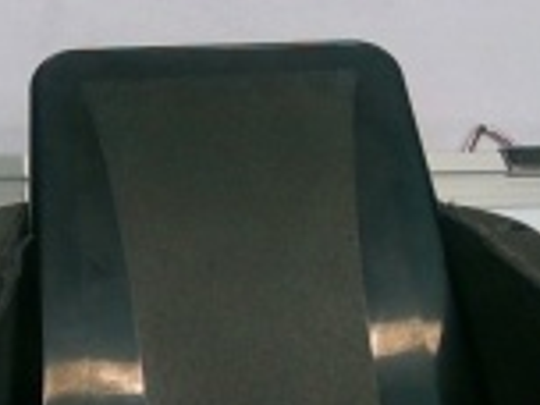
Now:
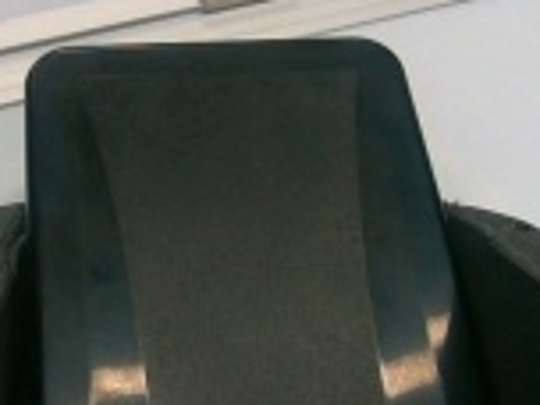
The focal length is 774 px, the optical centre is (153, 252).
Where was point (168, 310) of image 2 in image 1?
moved
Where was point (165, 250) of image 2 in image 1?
moved
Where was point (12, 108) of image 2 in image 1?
hidden
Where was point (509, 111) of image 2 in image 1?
out of view
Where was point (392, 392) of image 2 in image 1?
moved
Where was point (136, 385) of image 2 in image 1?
moved
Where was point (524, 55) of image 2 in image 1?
out of view
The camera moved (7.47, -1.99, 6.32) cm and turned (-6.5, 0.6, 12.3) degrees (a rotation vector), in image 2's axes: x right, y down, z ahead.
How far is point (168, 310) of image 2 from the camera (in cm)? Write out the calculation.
In image 1: it moved, so can't triangulate
Estimated depth ≈ 7.7 cm
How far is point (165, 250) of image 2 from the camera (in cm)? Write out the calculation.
In image 1: it moved, so can't triangulate
Estimated depth ≈ 8.0 cm
